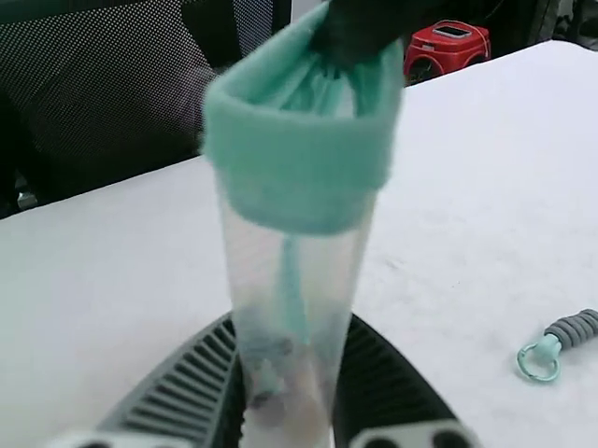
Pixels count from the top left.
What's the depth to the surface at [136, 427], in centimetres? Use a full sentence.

Seen from the camera, the surface at [136, 427] lies at a depth of 7.6 centimetres.

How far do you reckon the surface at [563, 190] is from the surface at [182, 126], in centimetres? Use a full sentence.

The distance separating the surface at [563, 190] and the surface at [182, 126] is roughly 49.3 centimetres.

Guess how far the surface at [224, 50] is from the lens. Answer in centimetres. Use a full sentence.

Relative to the camera, the surface at [224, 50] sits at a depth of 59.1 centimetres.

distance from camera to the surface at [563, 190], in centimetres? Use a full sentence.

The depth of the surface at [563, 190] is 36.7 centimetres.

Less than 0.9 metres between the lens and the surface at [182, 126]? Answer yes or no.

yes

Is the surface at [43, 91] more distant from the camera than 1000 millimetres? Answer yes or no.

no

